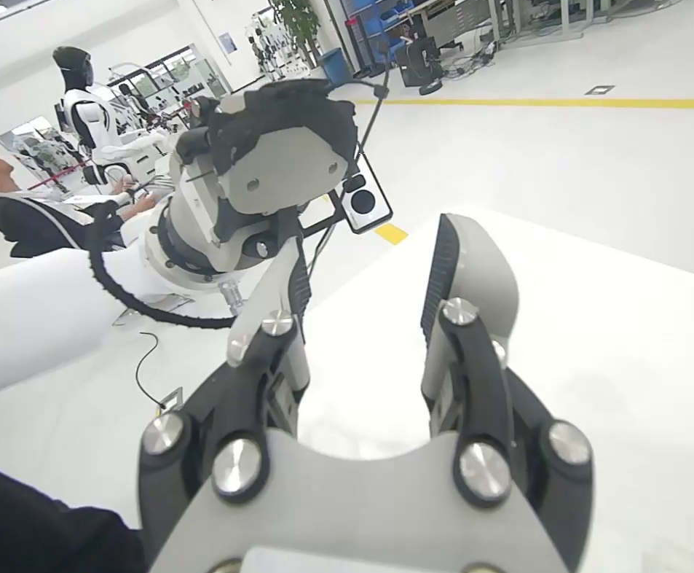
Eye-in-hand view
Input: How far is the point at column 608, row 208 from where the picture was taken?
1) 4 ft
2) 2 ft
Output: 1) 4 ft
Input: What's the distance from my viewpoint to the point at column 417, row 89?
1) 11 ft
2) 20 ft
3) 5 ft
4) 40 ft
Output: 1) 11 ft
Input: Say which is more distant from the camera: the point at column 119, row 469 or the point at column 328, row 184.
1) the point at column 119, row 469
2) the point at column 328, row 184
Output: 1) the point at column 119, row 469
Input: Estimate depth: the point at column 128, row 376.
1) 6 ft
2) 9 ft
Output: 1) 6 ft
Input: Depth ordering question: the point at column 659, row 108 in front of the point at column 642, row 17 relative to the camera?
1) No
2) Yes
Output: 2) Yes
